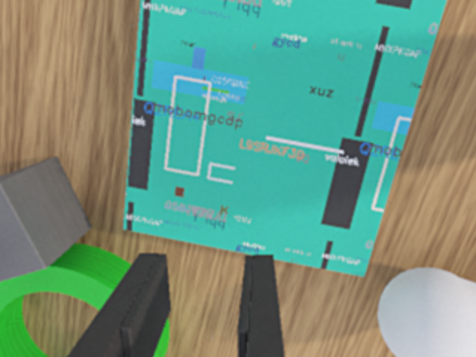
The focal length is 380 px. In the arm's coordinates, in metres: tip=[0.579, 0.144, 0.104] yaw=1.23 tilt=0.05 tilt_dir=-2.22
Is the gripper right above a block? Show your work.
Block: at (9, 223)
Going straight down, the gripper lands at: (238, 192)
Offset right in the image ≈ -0.094 m
Offset up in the image ≈ -0.006 m
Image right, in the arm's axes = (cos(yaw), sin(yaw)) = (cos(1.23), sin(1.23)) = (0.334, 0.942)
Image up, in the arm's axes = (-sin(yaw), cos(yaw)) = (-0.942, 0.334)
Move = offset right × image right + offset up × image up = -0.094 × (0.334, 0.942) + (-0.006) × (-0.942, 0.334) = (-0.026, -0.091) m
Goal = tip + move = (0.579, 0.144) + (-0.026, -0.091) = (0.553, 0.053) m
Length of the move = √((-0.026)² + (-0.091)²) = 0.095 m
Lined up (within 0.02 m)? 0.095 ≥ 0.02, so no
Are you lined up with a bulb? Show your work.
Bulb: at (467, 320)
Going straight down, the gripper lands at: (238, 192)
Offset right in the image ≈ 0.098 m
Offset up in the image ≈ -0.044 m
Image right, in the arm's axes = (cos(yaw), sin(yaw)) = (cos(1.23), sin(1.23)) = (0.334, 0.942)
Image up, in the arm's axes = (-sin(yaw), cos(yaw)) = (-0.942, 0.334)
Move = offset right × image right + offset up × image up = 0.098 × (0.334, 0.942) + (-0.044) × (-0.942, 0.334) = (0.074, 0.078) m
Goal = tip + move = (0.579, 0.144) + (0.074, 0.078) = (0.653, 0.222) m
Length of the move = √(0.074² + 0.078²) = 0.108 m
Lined up (within 0.02 m)? 0.108 ≥ 0.02, so no
